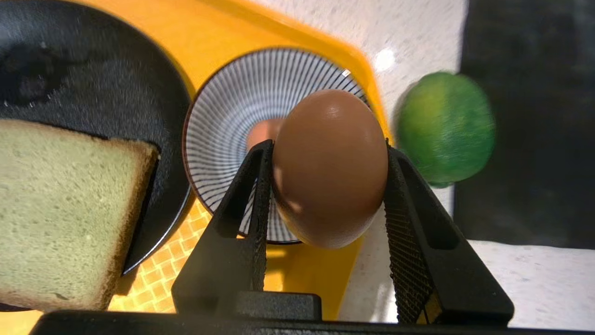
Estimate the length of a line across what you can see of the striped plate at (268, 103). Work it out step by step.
Real span ~ 10.7 cm
Opposite edges: (184, 163), (329, 61)
Span in pixels = sqrt((329 - 184)**2 + (163 - 61)**2) = 177 px
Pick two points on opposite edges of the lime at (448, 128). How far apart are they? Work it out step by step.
Real span ~ 7.7 cm
Opposite edges: (414, 86), (481, 168)
Span in pixels = sqrt((481 - 414)**2 + (168 - 86)**2) = 106 px
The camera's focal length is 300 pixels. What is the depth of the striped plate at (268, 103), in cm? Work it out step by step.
Distance = focal length * real span / span in pixels = 300 * 10.7 / 177 = 18.1 cm
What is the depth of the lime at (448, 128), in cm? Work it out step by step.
Distance = focal length * real span / span in pixels = 300 * 7.7 / 106 = 21.8 cm
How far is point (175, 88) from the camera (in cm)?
20.9
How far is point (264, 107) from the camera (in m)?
0.20
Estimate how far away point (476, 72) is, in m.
0.28
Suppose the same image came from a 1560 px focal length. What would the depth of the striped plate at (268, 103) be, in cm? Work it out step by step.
Distance = focal length * real span / span in pixels = 1560 * 10.7 / 177 = 94.3 cm
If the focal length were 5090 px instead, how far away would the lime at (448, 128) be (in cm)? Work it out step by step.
Distance = focal length * real span / span in pixels = 5090 * 7.7 / 106 = 369.7 cm
